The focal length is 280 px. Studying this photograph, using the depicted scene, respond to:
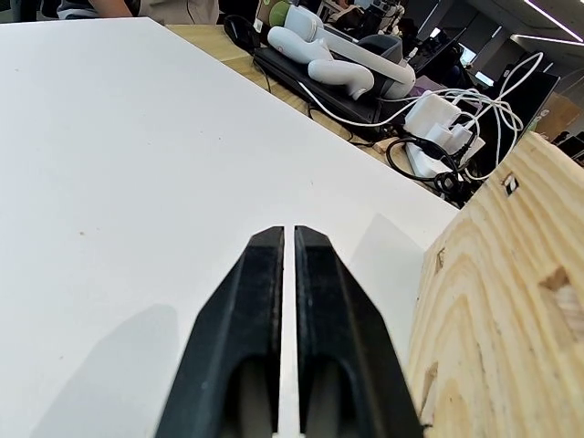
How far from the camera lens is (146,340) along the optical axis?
128 mm

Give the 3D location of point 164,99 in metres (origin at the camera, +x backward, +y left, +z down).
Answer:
(-0.273, 0.123, -0.124)

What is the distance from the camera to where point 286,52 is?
0.515 metres

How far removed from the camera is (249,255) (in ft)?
0.242

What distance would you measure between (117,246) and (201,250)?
0.045 metres

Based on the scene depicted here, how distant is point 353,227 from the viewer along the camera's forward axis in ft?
0.903

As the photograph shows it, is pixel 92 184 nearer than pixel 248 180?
Yes

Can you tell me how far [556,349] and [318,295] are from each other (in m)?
0.093

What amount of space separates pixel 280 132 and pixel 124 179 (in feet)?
0.666

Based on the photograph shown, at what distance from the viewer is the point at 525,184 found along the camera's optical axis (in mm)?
172

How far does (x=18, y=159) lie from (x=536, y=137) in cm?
33.3

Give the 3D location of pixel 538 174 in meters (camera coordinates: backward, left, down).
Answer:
(-0.164, -0.148, -0.030)

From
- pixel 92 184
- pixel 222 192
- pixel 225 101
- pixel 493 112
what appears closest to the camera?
pixel 92 184

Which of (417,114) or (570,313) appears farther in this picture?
(417,114)

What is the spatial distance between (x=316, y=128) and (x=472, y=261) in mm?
296

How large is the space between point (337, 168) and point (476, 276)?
0.710ft

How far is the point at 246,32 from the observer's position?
1.769ft

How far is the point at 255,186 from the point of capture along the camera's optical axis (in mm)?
246

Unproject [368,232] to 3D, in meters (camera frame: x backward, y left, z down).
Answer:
(-0.283, -0.080, 0.006)

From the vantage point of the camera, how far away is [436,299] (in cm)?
20.2

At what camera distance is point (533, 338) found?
10.6cm

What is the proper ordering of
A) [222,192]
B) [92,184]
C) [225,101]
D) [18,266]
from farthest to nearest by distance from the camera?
1. [225,101]
2. [222,192]
3. [92,184]
4. [18,266]

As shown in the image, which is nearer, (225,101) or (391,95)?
(225,101)
